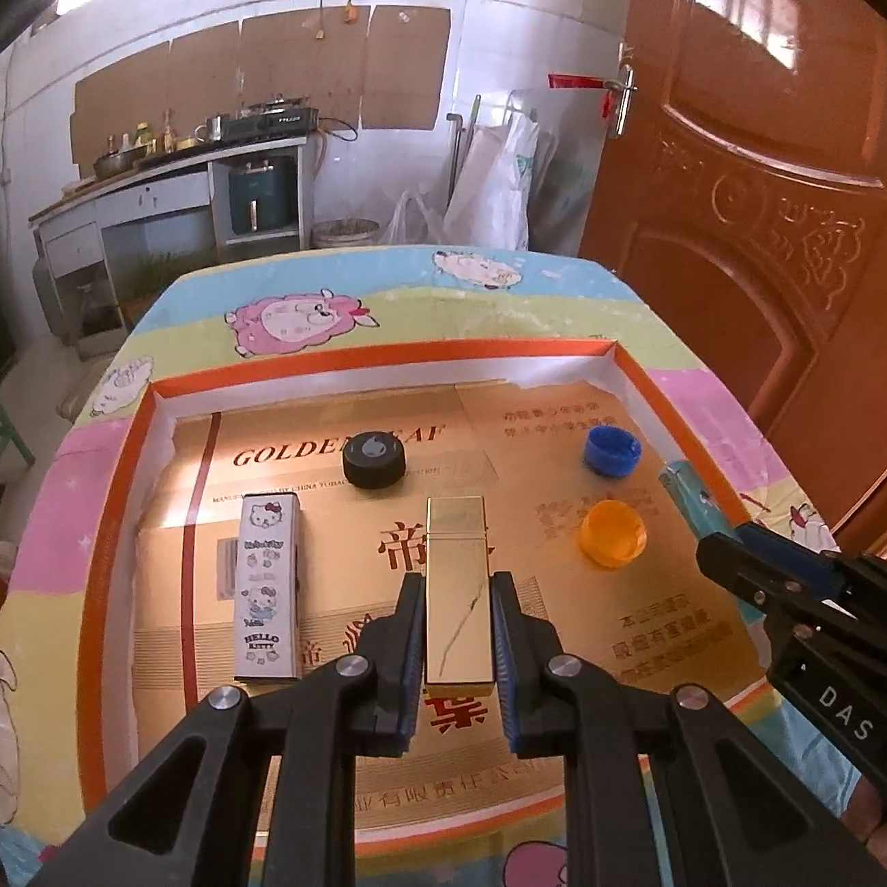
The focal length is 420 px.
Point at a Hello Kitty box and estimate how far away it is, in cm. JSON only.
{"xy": [265, 602], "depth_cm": 13.8}
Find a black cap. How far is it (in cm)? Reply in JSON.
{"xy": [374, 463], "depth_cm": 18.5}
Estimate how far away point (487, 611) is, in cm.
10.8
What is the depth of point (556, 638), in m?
0.090
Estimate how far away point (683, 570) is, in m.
0.181
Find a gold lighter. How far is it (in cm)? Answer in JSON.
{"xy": [458, 583], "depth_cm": 11.4}
